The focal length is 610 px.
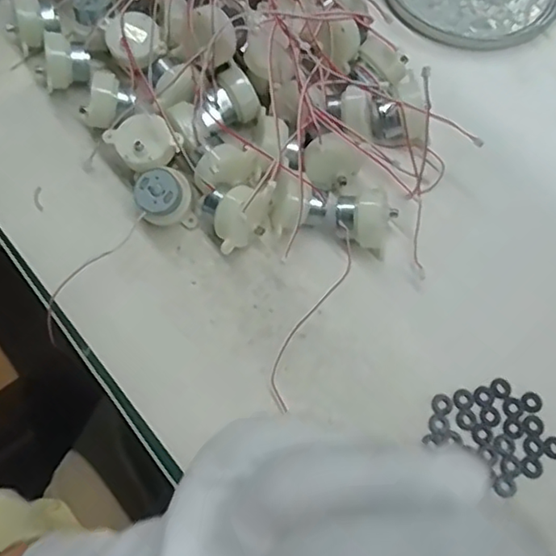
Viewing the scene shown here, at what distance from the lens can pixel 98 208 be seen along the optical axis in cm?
34.6

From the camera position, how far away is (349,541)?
0.14 meters

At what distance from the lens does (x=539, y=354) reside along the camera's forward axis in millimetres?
321

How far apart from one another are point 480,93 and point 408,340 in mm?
171

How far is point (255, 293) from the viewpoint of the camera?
334 millimetres

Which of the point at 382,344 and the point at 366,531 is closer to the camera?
the point at 366,531

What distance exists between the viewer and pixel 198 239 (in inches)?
13.53

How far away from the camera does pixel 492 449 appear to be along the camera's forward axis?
30.5 cm

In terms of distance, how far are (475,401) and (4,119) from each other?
1.038 ft

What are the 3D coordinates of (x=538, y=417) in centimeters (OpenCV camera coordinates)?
(13.3, 7.1, 31.1)

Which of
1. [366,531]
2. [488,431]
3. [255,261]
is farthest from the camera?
[255,261]

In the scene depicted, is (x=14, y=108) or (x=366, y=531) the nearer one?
(x=366, y=531)

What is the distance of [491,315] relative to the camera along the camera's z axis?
12.98 inches

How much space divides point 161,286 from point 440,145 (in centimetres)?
18.6

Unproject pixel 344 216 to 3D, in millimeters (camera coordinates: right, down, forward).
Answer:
(36, -33, 325)

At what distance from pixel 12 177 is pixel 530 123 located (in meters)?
0.32

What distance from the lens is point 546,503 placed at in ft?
0.97

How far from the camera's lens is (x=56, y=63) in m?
0.35

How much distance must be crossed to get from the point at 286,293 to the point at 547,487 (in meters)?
0.16

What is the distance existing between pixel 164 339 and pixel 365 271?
11.5 centimetres

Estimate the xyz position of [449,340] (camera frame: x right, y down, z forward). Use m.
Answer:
(0.092, 0.033, 0.326)

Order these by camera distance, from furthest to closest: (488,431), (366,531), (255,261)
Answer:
1. (255,261)
2. (488,431)
3. (366,531)
